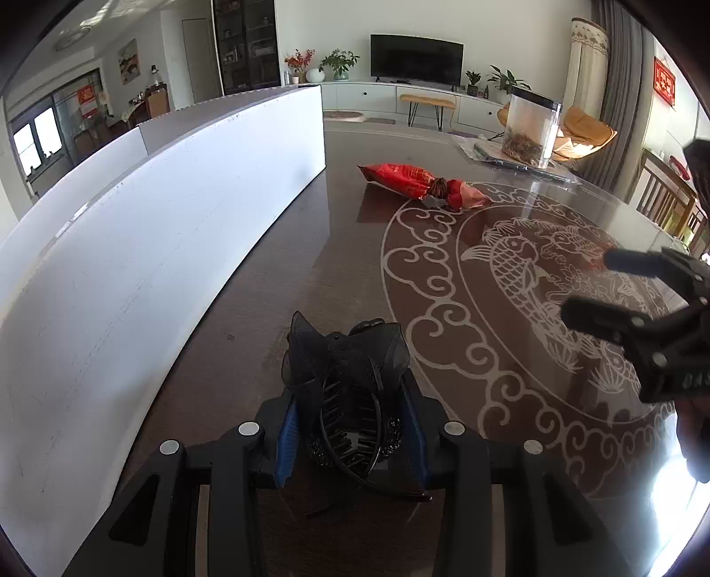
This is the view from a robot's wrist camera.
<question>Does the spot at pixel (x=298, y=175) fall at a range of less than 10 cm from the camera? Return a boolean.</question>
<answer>False</answer>
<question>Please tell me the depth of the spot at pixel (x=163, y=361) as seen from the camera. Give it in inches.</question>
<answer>5.0 in.</answer>
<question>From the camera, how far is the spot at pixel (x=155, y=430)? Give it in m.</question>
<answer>0.111 m.</answer>
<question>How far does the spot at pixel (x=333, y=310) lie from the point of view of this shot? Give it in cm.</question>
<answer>16.0 cm.</answer>
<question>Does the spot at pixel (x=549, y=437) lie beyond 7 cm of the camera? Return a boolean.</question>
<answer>True</answer>
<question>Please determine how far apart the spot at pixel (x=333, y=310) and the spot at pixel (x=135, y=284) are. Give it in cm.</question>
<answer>11.0 cm.</answer>
